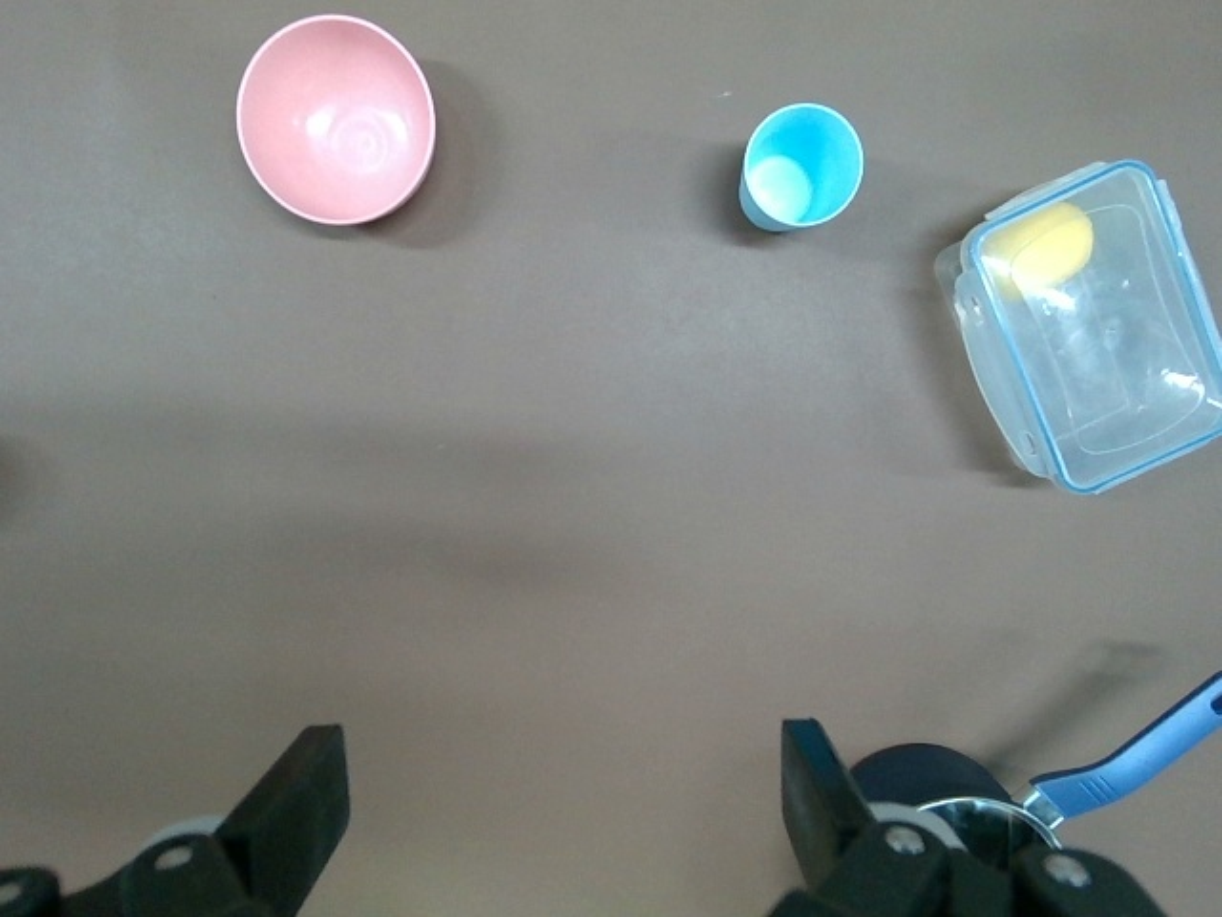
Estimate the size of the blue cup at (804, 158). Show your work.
Actual size ≈ 8.7 cm
Edge pixels: (794, 227), (813, 104)
Size in pixels = √((813 − 794)² + (227 − 104)²) = 124 px
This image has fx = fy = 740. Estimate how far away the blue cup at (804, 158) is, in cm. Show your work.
Distance = focal length × actual size ÷ size in pixels = 740 × 8.7 ÷ 124 = 51.9 cm
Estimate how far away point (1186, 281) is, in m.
0.495
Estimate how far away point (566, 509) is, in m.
0.581
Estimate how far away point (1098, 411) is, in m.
0.518
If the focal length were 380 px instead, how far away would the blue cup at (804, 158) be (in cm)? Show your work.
Distance = focal length × actual size ÷ size in pixels = 380 × 8.7 ÷ 124 = 26.7 cm
